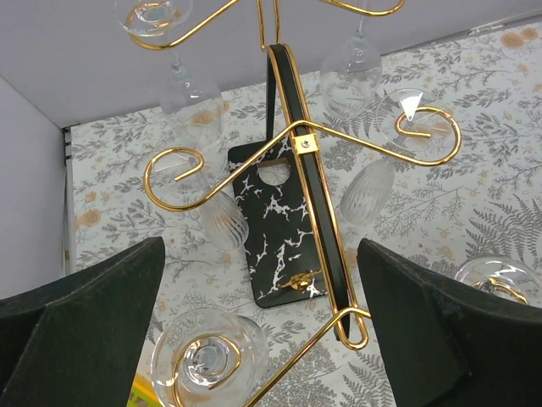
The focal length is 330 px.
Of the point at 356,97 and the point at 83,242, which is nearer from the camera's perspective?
the point at 356,97

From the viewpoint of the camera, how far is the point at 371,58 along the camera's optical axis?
396mm

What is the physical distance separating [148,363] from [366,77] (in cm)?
48.0

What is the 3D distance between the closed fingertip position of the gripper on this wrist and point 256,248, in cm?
34.5

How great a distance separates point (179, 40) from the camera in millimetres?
287

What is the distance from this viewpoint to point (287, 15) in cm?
52.1

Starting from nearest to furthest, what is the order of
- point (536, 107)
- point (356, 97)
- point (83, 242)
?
point (356, 97) < point (83, 242) < point (536, 107)

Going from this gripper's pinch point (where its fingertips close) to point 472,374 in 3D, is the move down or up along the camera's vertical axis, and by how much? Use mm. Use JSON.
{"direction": "down", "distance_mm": 17}

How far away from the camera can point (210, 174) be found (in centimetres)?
56.0

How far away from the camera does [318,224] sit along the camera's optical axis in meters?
0.249

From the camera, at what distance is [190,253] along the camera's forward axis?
1.685ft

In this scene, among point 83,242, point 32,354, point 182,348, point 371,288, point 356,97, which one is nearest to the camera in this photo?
point 32,354

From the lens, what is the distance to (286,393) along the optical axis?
1.445 ft

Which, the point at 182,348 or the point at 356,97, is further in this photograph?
the point at 356,97

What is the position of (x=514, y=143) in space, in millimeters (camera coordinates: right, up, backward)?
(422, 106, -554)

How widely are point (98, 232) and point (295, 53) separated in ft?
1.498

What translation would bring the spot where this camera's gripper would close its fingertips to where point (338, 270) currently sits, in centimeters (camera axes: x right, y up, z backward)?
(5.5, -2.8, -9.1)

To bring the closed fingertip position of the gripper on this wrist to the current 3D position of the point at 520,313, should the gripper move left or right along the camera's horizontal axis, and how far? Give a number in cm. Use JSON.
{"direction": "right", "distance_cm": 5.6}

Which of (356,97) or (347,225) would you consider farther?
(347,225)

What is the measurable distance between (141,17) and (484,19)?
672mm

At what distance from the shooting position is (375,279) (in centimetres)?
12.7

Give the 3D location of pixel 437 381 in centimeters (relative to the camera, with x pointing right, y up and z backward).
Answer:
(4.4, -4.4, -8.3)

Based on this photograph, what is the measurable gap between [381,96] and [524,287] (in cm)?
45.0

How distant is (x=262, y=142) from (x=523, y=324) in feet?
1.694

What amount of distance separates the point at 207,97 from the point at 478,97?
0.494 m

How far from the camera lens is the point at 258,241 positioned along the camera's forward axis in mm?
495

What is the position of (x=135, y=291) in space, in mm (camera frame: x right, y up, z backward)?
(-45, -30, -116)
